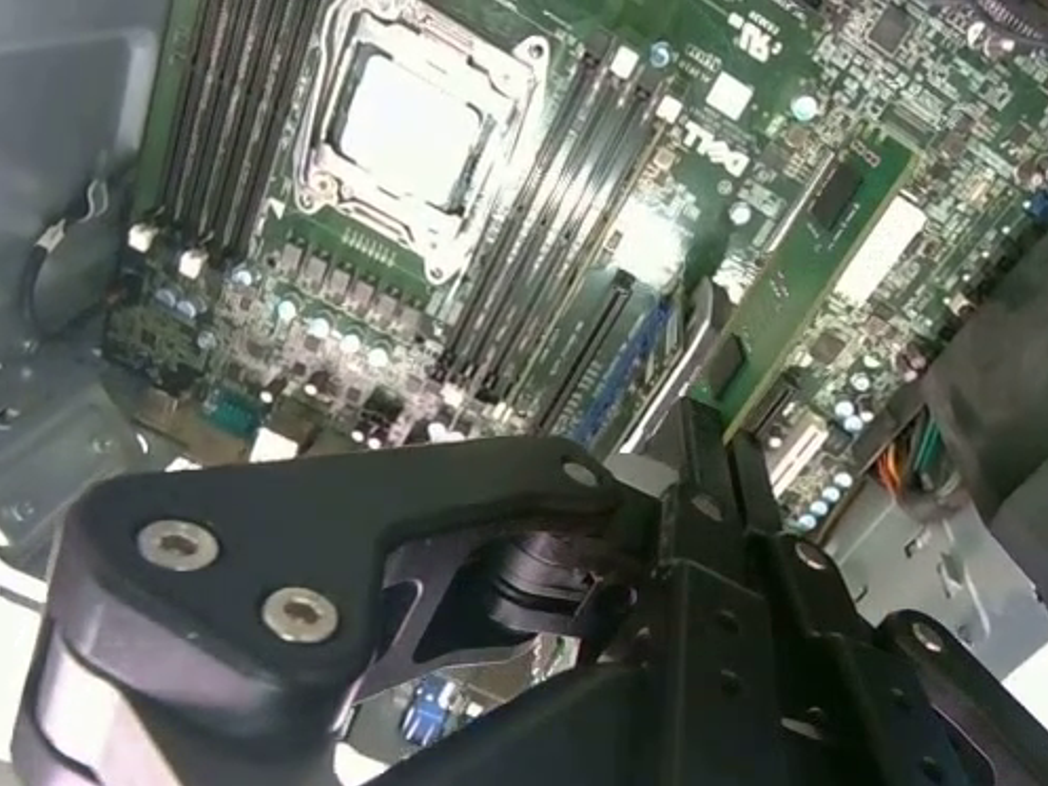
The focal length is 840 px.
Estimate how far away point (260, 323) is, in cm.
35.9
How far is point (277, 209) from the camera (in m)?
0.330
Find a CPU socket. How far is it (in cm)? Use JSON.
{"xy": [422, 112], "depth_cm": 29.9}
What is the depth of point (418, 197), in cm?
31.7
